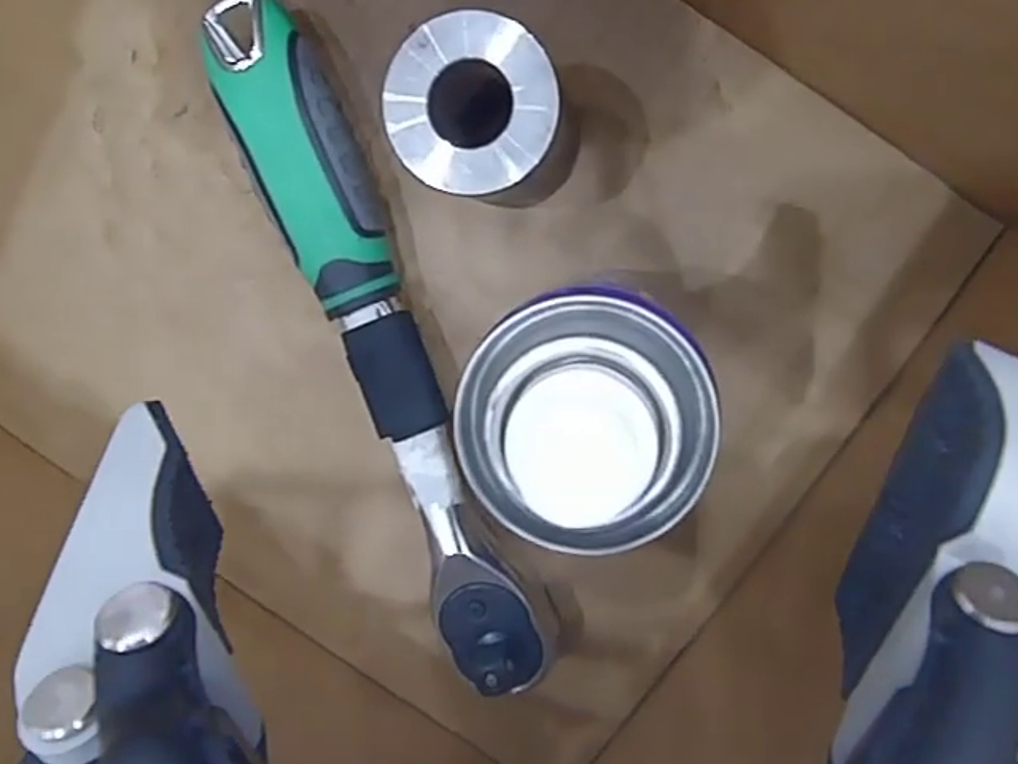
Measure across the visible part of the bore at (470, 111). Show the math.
Physical span ≈ 2.0 cm
Endpoints: (470, 59), (470, 148)
Apparent span = 148 - 59 = 89 px
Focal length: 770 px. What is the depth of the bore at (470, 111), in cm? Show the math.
Depth = focal length × physical span / apparent span = 770 × 2.0 / 89 = 17.3 cm
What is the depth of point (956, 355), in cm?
10.3
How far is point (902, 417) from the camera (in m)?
0.19
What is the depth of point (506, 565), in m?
0.22
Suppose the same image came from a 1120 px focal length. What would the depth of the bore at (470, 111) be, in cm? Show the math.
Depth = focal length × physical span / apparent span = 1120 × 2.0 / 89 = 25.2 cm
